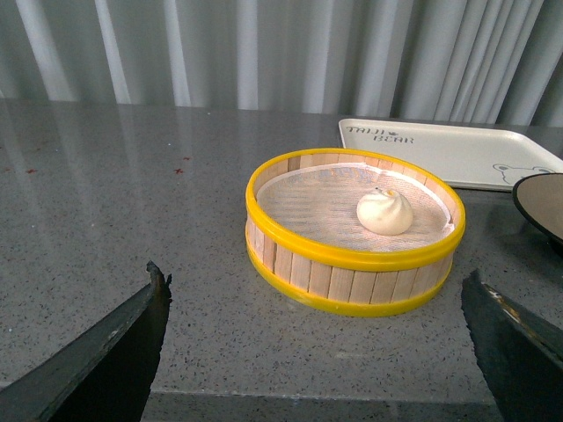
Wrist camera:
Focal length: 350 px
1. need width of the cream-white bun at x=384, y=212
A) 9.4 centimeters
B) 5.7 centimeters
B
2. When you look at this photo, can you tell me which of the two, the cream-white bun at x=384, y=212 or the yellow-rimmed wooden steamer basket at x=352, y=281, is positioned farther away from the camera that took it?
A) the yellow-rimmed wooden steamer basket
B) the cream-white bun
B
